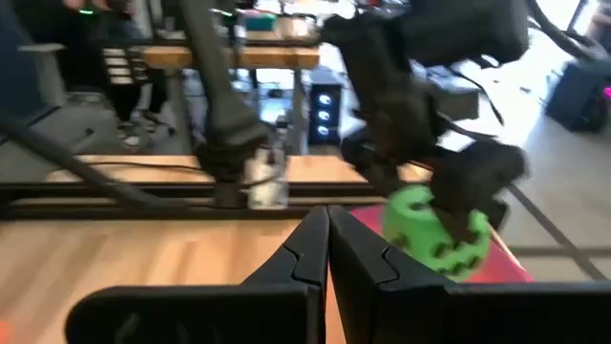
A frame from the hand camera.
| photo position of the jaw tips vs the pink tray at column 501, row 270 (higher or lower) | higher |
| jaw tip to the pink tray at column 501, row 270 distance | 34.3 cm |
